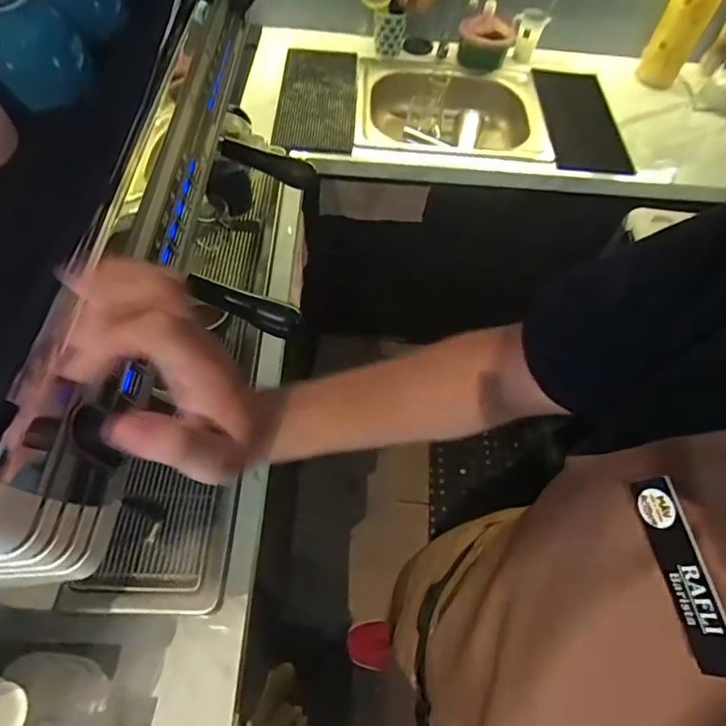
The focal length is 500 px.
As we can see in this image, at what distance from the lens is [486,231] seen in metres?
1.29

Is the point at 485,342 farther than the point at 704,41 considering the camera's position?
No

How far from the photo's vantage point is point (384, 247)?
1329mm

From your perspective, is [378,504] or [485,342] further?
[378,504]

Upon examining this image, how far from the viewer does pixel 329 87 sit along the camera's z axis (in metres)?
1.30

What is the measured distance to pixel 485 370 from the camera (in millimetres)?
422

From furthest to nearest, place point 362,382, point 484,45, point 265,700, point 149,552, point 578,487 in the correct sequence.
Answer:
point 484,45, point 265,700, point 149,552, point 362,382, point 578,487

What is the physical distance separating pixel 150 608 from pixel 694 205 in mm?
1342

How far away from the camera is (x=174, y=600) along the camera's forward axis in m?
0.52

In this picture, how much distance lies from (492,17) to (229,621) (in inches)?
56.55

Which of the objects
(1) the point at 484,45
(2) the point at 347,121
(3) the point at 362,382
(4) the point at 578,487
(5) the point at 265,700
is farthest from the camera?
(1) the point at 484,45

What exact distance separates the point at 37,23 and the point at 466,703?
22.42 inches

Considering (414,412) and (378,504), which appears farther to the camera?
(378,504)

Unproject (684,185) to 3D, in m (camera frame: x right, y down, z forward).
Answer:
(0.752, -0.415, 1.160)

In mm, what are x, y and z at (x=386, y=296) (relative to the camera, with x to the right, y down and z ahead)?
(69, -193, 1443)

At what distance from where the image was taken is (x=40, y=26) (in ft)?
1.21

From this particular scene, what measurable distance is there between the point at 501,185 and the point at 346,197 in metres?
0.38

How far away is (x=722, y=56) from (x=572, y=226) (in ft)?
1.92

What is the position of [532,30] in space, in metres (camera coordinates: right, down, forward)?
(0.431, -0.843, 1.259)

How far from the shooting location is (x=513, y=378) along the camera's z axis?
16.87 inches

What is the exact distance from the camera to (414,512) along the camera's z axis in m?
1.50

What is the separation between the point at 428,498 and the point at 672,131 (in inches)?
46.43

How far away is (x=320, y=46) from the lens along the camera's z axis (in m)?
1.38
